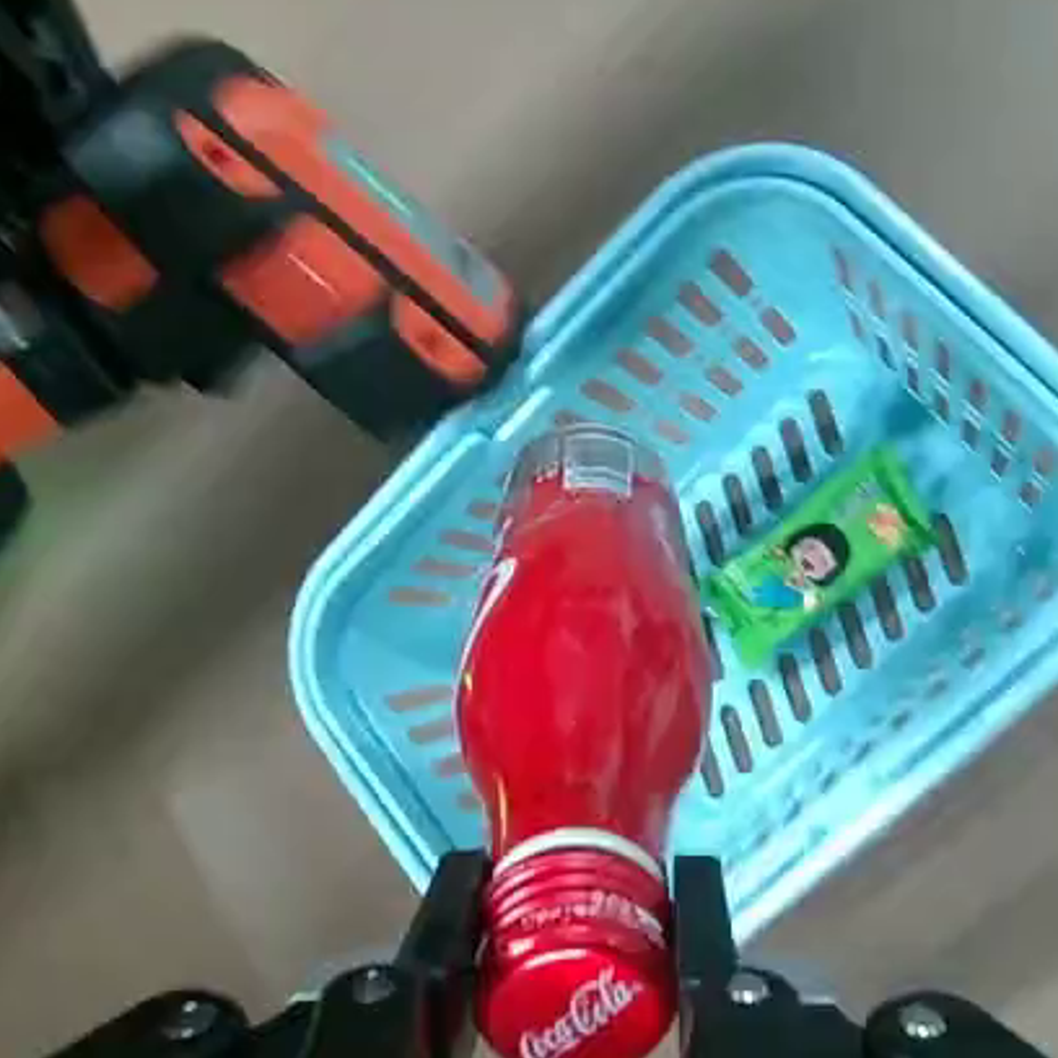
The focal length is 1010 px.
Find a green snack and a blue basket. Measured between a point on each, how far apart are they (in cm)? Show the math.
Green snack: pixel (859, 519), depth ≈ 50.5 cm
Blue basket: pixel (768, 325), depth ≈ 49.3 cm
Difference in the image plane ≈ 10.6 cm
Depth difference = 50.5 − 49.3 = 1.2 cm
Straight-line distance = √(difference in the image plane² + depth difference²) = √(10.6² + 1.2²) = 10.7 cm
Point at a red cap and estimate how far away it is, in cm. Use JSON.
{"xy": [576, 999], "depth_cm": 12.9}
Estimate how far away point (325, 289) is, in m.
0.23
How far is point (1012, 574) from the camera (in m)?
0.51
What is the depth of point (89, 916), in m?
0.72
